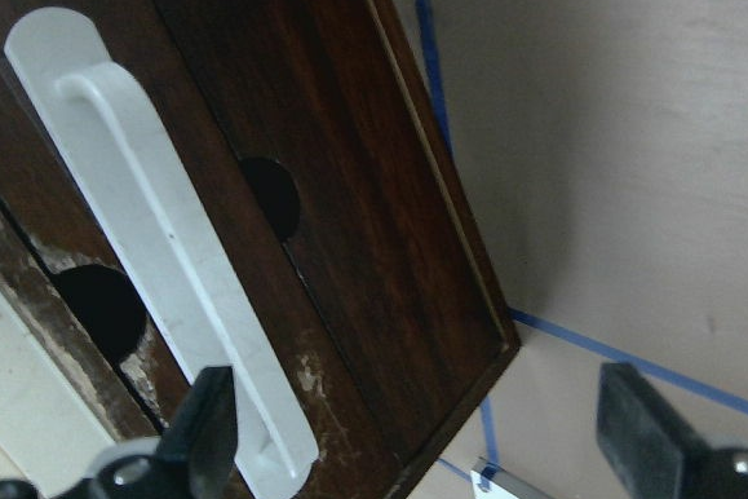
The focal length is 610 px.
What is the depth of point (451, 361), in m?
0.327
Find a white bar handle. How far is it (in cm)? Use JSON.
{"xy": [155, 237], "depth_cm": 19.5}
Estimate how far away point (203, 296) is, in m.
0.197
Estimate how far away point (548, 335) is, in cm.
35.3
